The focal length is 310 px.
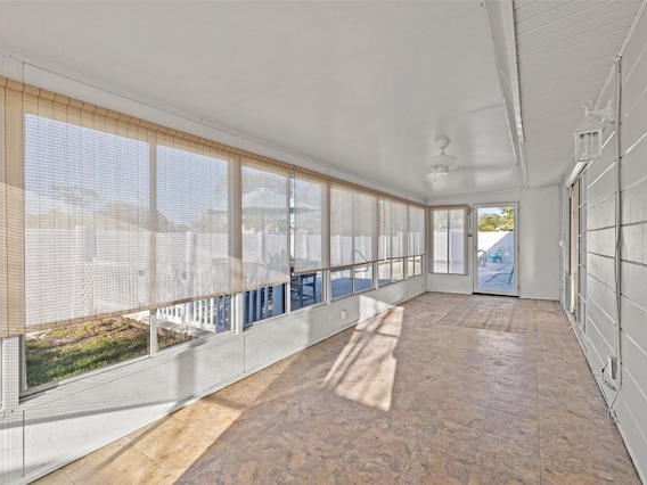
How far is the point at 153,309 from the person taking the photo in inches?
91.8

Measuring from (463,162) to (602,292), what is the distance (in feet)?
7.58

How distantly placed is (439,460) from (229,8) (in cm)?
264

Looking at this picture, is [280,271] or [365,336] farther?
[365,336]

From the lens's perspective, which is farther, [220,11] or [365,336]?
[365,336]

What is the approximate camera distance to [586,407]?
2325mm

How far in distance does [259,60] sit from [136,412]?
2.49m

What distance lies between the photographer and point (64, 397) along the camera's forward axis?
77.3 inches

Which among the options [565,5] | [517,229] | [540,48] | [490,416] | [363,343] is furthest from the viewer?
[517,229]

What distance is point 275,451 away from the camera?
1994 millimetres

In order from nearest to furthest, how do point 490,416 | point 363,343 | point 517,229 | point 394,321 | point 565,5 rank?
point 565,5, point 490,416, point 363,343, point 394,321, point 517,229

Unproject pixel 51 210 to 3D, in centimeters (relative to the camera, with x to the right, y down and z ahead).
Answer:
(-155, -19, 187)

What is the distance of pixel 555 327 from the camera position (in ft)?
14.5

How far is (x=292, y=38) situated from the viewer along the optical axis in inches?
61.4

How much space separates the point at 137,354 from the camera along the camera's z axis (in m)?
2.40

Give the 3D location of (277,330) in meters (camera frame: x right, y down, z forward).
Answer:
(-0.50, 0.97, 3.43)

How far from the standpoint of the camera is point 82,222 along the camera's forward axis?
1.98 m

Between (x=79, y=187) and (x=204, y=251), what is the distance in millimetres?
935

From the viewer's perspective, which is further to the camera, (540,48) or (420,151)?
(420,151)

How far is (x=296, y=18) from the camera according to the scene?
1416 millimetres

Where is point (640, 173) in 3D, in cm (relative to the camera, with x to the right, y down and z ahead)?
(162, -35, 150)

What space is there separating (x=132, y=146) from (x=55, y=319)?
3.88ft

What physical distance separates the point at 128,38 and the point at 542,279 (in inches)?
299
